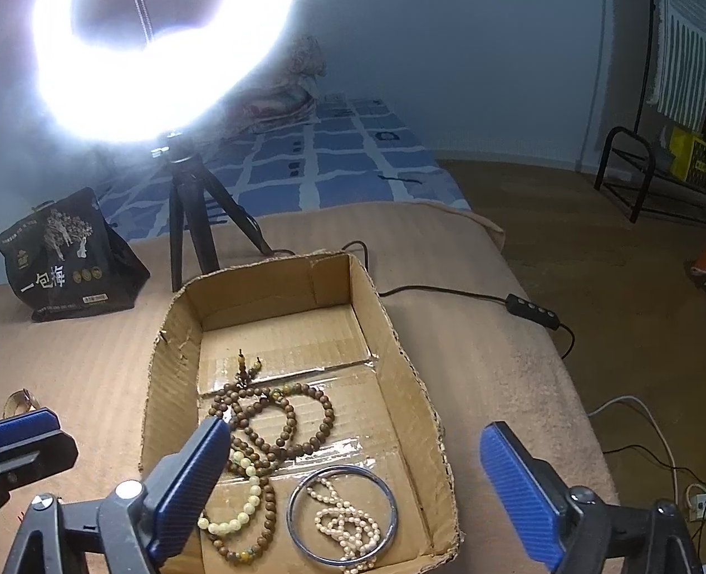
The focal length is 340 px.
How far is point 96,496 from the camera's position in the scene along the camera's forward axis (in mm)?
190

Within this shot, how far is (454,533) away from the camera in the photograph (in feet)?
0.430

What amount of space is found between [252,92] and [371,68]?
0.702 meters

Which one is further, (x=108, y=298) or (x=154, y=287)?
(x=154, y=287)

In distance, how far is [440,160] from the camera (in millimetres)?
1607

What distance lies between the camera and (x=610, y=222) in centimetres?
117.1

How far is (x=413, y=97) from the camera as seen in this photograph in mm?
1416

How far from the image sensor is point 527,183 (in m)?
1.423

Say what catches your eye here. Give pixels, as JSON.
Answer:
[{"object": "pale bead bracelet", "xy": [244, 501]}, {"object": "white pearl strand", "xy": [349, 529]}]

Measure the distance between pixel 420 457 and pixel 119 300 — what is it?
1.281ft

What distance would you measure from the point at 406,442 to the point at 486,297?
20.1cm

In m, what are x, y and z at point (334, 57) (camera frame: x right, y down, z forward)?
(-0.080, -1.023, 1.273)

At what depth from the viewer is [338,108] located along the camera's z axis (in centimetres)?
117.3

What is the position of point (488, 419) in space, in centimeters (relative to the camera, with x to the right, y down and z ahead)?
(11.0, 10.4, 24.6)

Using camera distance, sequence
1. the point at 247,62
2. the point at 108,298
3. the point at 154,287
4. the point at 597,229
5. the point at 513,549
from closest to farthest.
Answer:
the point at 513,549 → the point at 247,62 → the point at 108,298 → the point at 154,287 → the point at 597,229

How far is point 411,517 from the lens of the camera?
0.606ft

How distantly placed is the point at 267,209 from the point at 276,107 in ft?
1.878

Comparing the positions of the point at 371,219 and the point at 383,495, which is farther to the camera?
the point at 371,219
